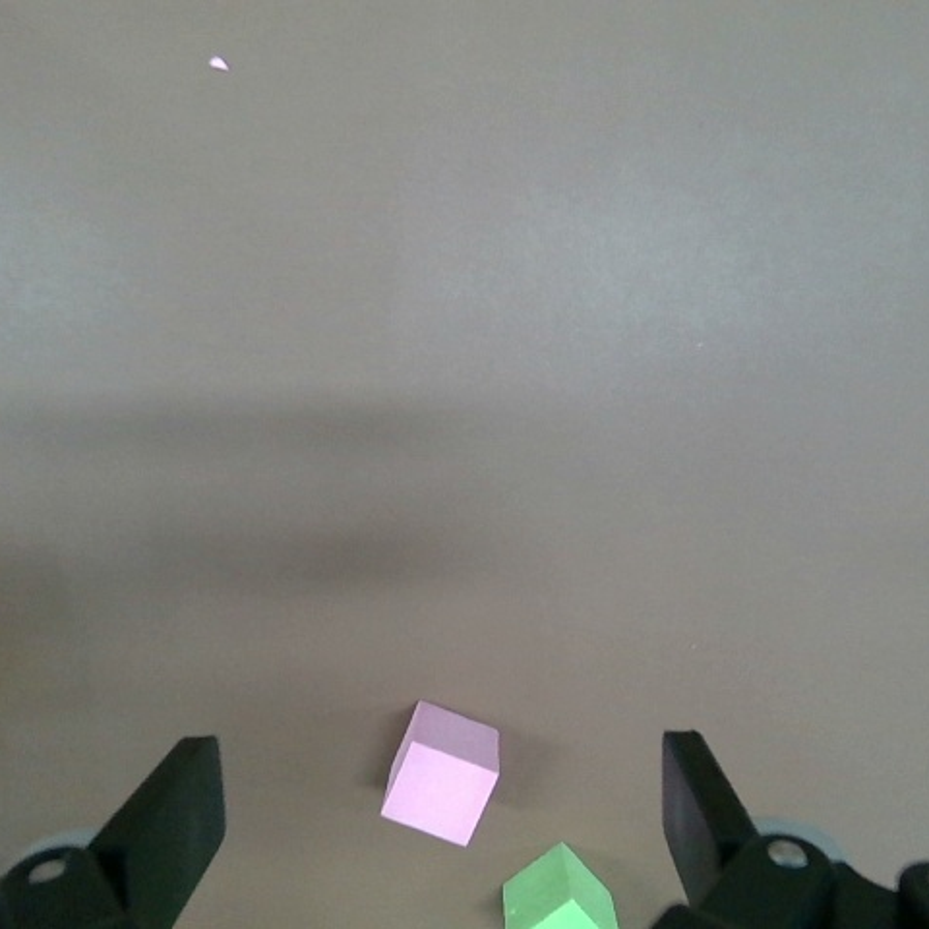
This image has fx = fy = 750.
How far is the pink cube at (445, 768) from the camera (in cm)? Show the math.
Physical size: about 7.8 cm
Edges: (421, 830), (466, 719)
Size in the image = sqrt((466 - 421)^2 + (830 - 719)^2) = 120 px
Distance = focal length * physical size / size in the image = 750 * 7.8 / 120 = 48.8 cm
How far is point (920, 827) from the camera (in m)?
0.56
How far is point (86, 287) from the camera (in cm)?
49.4
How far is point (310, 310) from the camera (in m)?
0.49
